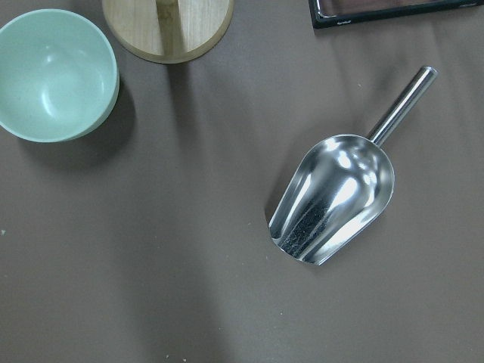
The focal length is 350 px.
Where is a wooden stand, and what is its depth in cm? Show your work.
Position in the image: (162, 30)
Edge pixels: (113, 31), (224, 31)
Size in the image = 224 − 113 = 111 px
Real size ≈ 12.6 cm
Depth = focal length × real size ÷ size in the image = 350 × 12.6 ÷ 111 = 39.7 cm
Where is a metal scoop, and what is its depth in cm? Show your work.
Position in the image: (340, 188)
Edge pixels: (336, 135), (390, 197)
Size in the image = √((390 − 336)² + (197 − 135)²) = 82 px
Real size ≈ 8.3 cm
Depth = focal length × real size ÷ size in the image = 350 × 8.3 ÷ 82 = 35.4 cm
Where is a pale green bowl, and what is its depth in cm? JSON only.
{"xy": [59, 76], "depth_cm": 38.8}
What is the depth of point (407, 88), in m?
0.353
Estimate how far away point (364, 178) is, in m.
0.369
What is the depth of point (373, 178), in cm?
36.4
